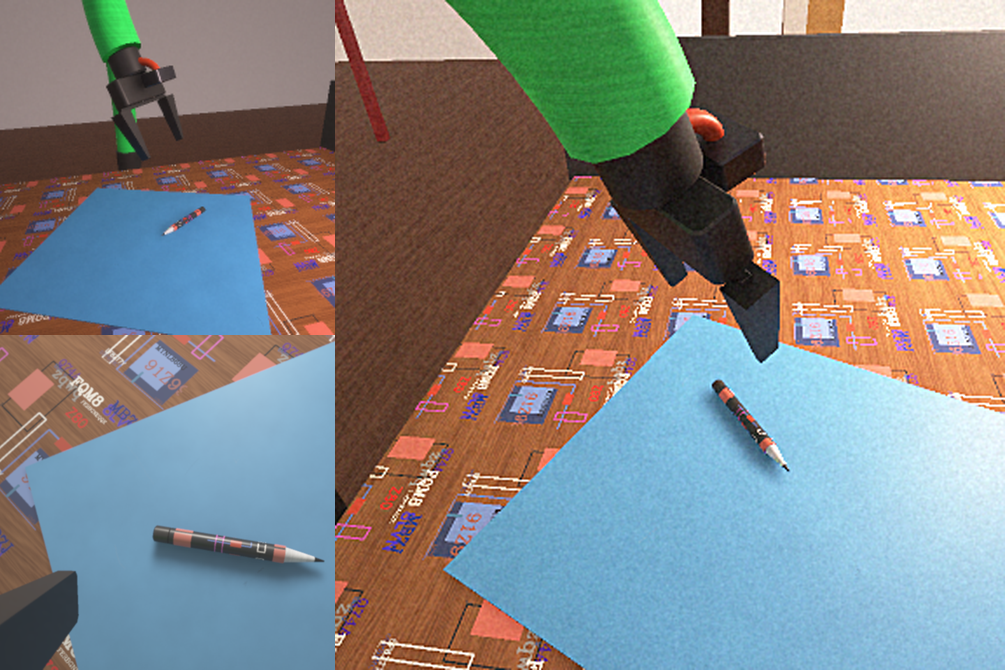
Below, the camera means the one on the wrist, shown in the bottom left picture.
range to the marker - 27 cm
